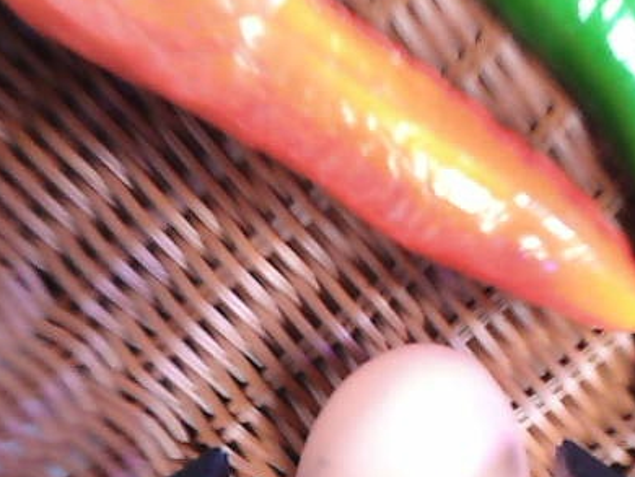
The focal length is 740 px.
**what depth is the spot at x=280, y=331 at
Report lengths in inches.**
Approximately 6.7 in.

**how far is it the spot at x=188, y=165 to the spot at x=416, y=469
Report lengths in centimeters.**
Approximately 8.3 cm.

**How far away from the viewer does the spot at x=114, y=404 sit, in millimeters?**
Approximately 167 mm.

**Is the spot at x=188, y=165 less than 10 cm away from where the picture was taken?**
No.

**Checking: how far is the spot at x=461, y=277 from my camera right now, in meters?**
Approximately 0.166 m.

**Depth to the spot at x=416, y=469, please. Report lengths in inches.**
Approximately 5.1 in.

